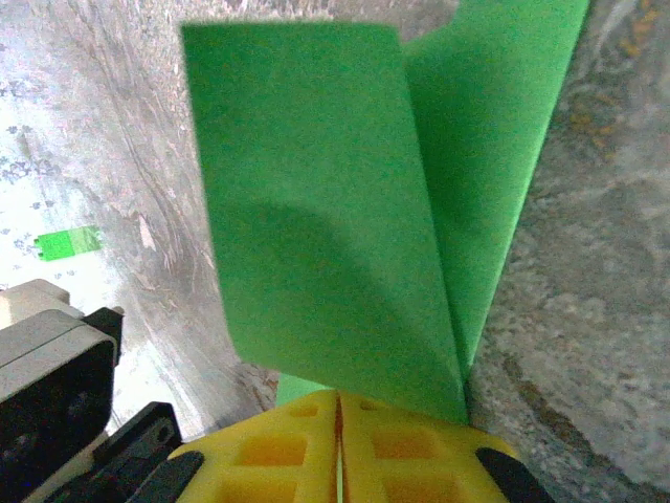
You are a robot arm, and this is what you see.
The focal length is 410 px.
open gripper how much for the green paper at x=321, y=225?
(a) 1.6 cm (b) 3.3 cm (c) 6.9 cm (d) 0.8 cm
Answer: b
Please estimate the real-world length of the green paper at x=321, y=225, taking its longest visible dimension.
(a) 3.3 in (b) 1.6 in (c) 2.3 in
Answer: c
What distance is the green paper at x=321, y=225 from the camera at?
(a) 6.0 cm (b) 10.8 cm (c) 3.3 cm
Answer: a
